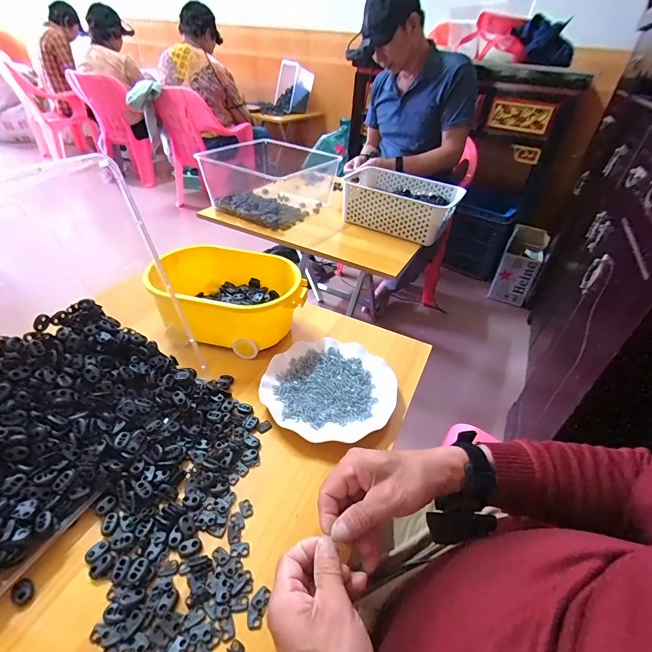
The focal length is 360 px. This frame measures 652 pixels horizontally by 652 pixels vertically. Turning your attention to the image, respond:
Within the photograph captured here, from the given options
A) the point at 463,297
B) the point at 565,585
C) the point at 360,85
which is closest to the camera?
the point at 565,585

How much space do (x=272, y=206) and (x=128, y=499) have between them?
0.82 metres

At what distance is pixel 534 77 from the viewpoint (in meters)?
1.39

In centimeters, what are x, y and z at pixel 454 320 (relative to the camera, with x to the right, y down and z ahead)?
(58.2, -2.5, 161.4)

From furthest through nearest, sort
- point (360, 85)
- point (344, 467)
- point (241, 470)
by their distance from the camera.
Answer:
point (360, 85) → point (241, 470) → point (344, 467)

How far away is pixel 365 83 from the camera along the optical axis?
148.3 centimetres

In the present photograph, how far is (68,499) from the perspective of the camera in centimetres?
35.8

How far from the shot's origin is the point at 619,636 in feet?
0.69

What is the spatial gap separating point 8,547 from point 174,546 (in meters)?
0.14

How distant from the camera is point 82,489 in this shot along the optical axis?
36.3cm

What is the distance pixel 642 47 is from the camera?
1.23 meters

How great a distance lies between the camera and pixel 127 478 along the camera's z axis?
0.38 m

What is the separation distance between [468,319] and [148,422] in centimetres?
149.7

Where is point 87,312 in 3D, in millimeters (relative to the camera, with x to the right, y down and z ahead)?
(-310, -18, 467)

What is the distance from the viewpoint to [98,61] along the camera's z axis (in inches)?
81.62

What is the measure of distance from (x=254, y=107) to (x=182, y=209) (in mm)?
906

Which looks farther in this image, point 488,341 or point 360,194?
point 488,341

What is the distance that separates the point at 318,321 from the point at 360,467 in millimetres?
367

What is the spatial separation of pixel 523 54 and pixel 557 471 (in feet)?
6.28

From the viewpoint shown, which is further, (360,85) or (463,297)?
(463,297)

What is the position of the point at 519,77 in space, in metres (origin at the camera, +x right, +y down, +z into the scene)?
(0.754, -0.970, 1.398)

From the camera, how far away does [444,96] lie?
4.183 feet
